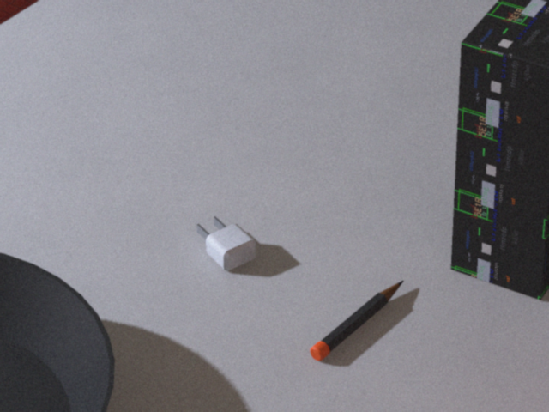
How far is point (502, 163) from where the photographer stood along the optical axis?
4.272 ft

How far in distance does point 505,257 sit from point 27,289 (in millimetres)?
290

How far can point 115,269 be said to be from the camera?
137.9 centimetres

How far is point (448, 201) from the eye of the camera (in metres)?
1.427

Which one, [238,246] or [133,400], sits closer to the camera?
[133,400]

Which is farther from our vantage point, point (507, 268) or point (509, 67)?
point (507, 268)

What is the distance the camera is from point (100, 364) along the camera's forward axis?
1.255 meters

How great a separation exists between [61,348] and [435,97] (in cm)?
36.1

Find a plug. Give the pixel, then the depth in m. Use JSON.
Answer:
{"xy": [228, 245], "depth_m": 1.370}

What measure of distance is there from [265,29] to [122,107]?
0.446 feet

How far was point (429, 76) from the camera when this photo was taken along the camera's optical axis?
1.537 metres

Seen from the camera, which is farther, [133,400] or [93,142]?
[93,142]

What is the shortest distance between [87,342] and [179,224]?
160 millimetres

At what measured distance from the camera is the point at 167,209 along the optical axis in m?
1.425

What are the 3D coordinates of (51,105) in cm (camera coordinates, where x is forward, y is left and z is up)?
(151.7, 15.3, 6.9)

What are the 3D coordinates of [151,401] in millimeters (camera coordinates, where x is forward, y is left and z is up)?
(1285, 72, -114)

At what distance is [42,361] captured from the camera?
130.7 centimetres

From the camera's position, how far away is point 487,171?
131.1 centimetres
